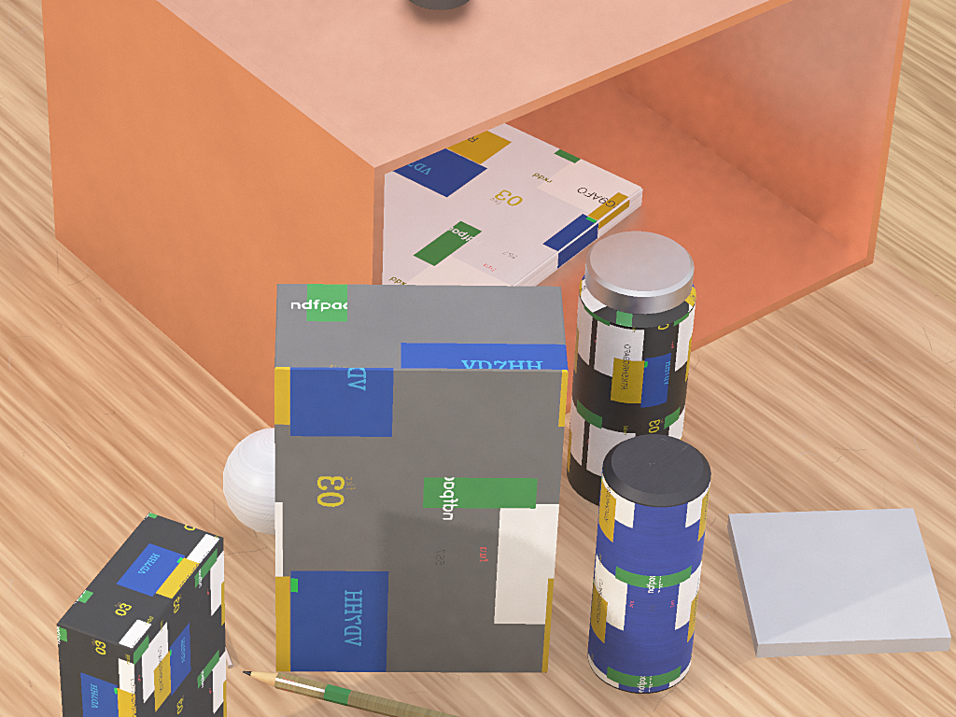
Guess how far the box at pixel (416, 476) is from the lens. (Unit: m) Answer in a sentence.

The box at pixel (416, 476) appears at a camera distance of 1.52 meters.

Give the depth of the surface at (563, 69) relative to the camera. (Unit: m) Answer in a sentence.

The distance from the camera to the surface at (563, 69) comes out to 1.63 meters.

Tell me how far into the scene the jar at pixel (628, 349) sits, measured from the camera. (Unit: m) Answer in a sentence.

The jar at pixel (628, 349) has a depth from the camera of 1.63 meters.

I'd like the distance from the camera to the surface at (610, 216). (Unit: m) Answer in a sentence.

The range from the camera to the surface at (610, 216) is 1.89 meters.

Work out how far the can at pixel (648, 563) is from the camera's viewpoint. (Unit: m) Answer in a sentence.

The distance from the camera to the can at pixel (648, 563) comes out to 1.54 meters.

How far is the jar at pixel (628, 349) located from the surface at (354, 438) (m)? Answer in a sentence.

The estimated distance from the surface at (354, 438) to the jar at pixel (628, 349) is 0.19 meters.

